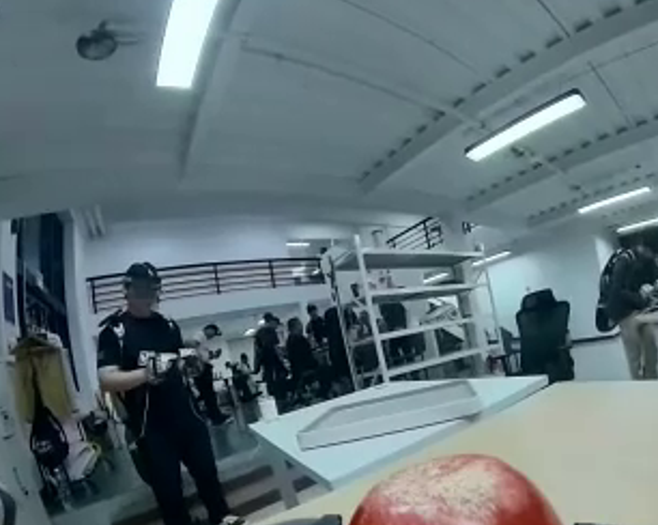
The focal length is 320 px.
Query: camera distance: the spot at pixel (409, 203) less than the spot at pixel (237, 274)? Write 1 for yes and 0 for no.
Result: 1
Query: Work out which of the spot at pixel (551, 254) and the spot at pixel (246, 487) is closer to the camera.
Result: spot at pixel (246, 487)
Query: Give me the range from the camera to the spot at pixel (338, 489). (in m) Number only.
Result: 0.38
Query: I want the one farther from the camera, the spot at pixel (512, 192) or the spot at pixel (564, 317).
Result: spot at pixel (512, 192)
